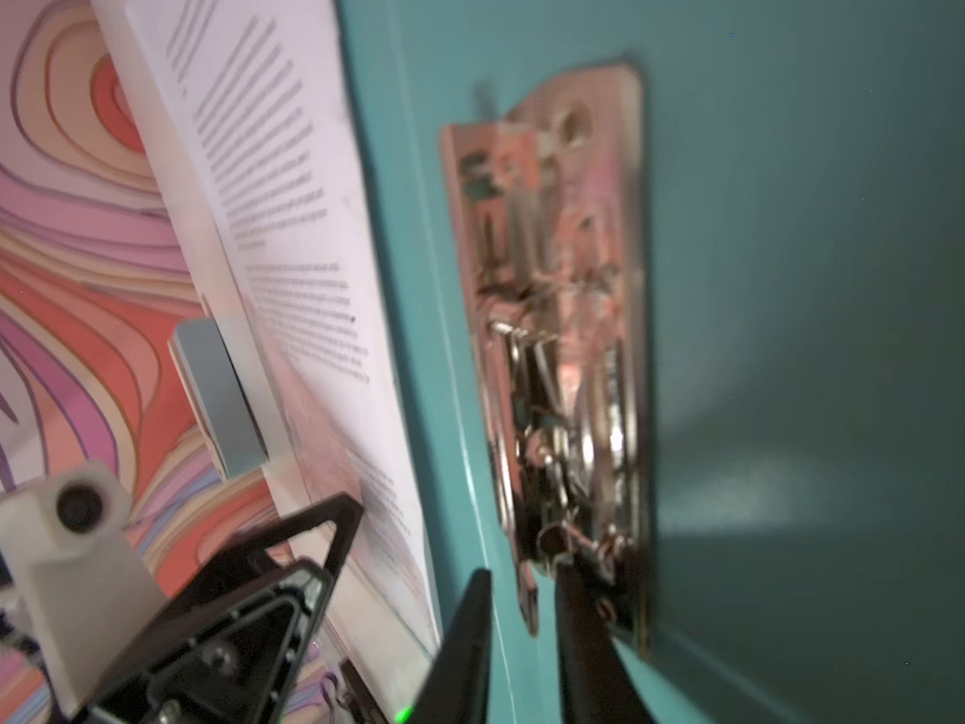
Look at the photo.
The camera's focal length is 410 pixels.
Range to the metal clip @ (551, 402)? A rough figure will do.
8 cm.
